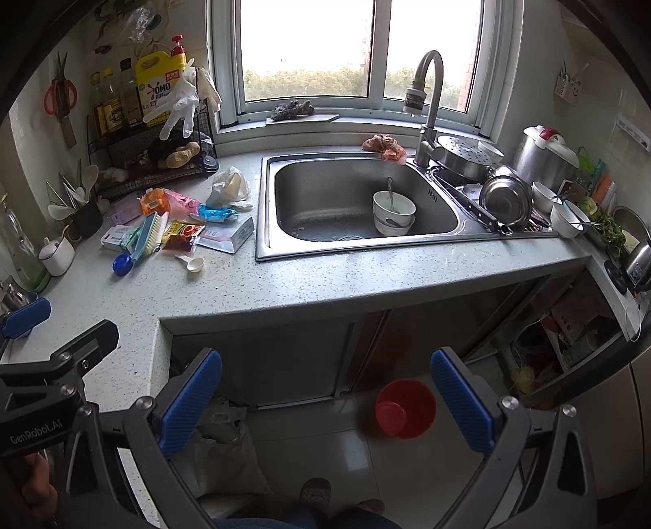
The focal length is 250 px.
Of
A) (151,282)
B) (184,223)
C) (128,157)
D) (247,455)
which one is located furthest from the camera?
(247,455)

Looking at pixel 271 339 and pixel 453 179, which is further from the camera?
pixel 453 179

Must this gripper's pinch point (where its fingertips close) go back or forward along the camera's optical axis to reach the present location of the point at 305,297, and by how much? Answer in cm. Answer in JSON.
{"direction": "forward", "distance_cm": 20.2}

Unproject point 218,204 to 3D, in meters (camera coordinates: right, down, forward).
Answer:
(-0.218, -0.148, 0.455)

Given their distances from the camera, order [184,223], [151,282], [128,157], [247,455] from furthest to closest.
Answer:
[247,455] → [128,157] → [184,223] → [151,282]

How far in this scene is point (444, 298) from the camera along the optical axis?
1.258 ft

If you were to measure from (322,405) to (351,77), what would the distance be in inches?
47.99

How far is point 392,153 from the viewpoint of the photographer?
634 mm

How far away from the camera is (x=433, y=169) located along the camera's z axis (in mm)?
634

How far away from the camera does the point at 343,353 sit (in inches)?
20.93

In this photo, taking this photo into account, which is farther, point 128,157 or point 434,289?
point 128,157

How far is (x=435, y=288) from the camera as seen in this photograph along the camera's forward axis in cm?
35.7

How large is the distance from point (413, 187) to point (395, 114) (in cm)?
31.6

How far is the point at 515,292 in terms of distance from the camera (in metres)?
0.523

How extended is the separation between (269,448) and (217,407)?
1.003 feet

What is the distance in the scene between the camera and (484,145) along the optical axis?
0.664 m

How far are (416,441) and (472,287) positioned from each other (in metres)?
0.776

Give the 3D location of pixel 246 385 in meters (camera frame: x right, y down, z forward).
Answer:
(-0.215, 0.290, 0.605)

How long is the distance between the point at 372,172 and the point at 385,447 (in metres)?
0.987

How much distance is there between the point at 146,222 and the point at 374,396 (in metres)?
0.980

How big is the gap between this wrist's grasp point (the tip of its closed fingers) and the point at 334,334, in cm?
32.5

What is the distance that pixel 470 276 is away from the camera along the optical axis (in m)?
0.363

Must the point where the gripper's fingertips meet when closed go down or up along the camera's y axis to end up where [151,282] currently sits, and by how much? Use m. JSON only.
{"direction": "up", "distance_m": 0.029}

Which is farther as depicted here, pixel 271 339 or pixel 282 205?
pixel 282 205

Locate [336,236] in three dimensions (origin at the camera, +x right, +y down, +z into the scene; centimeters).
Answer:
(2.8, -11.9, 70.8)

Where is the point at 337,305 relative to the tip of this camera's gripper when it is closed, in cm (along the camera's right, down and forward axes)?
(1.3, 0.1, 21.1)

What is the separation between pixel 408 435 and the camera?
70.2 centimetres
